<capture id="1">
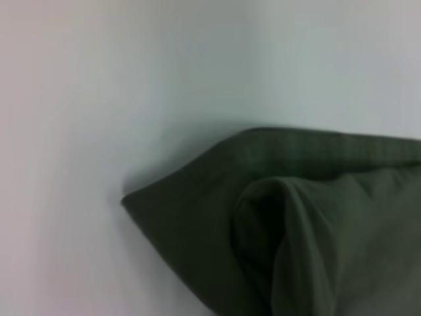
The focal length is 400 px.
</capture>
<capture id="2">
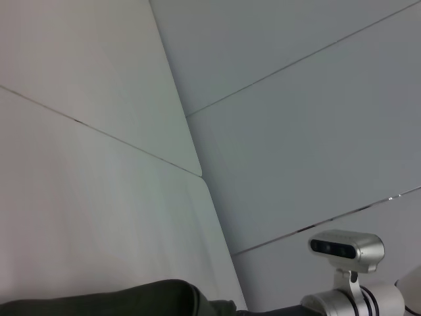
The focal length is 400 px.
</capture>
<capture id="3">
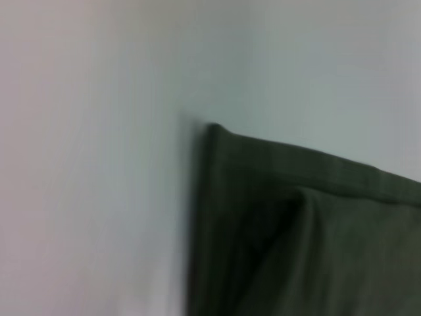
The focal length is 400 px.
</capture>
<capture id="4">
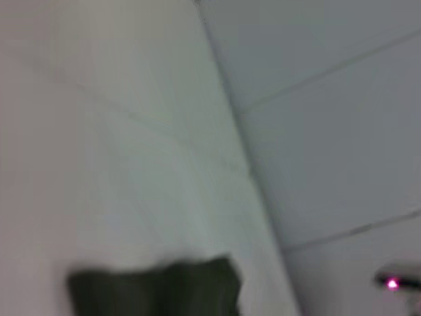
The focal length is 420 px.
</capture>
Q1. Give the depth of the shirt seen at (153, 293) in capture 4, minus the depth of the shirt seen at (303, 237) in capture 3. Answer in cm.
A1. 21.1 centimetres

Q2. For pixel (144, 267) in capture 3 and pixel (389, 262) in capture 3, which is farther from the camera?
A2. pixel (389, 262) in capture 3

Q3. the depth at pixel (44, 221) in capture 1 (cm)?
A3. 18.9 centimetres

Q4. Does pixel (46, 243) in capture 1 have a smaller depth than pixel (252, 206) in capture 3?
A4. yes

